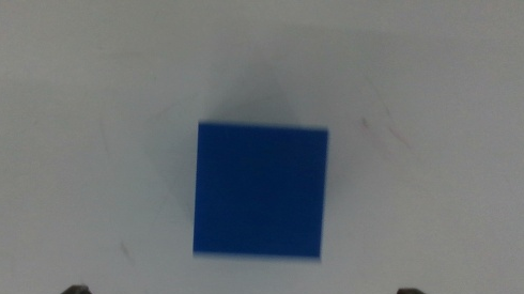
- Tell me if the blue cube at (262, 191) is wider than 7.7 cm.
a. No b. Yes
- a. No
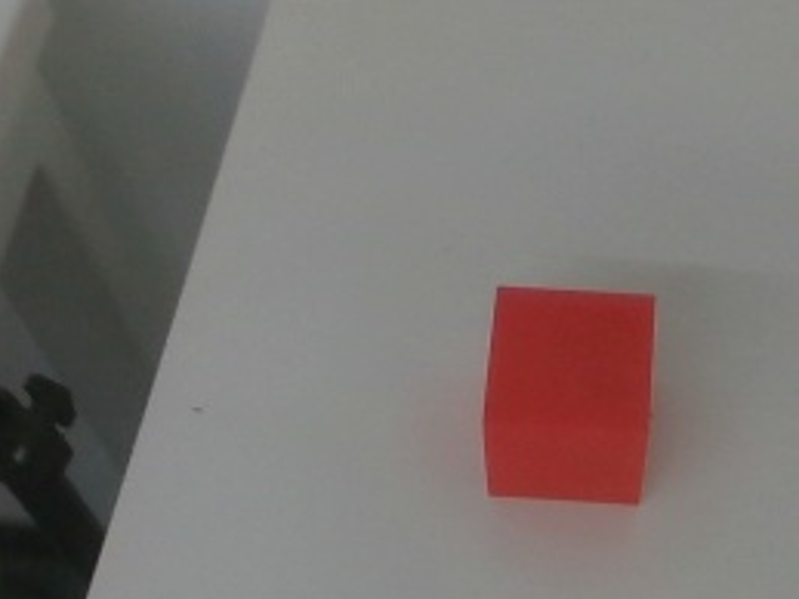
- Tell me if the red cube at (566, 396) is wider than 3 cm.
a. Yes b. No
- a. Yes
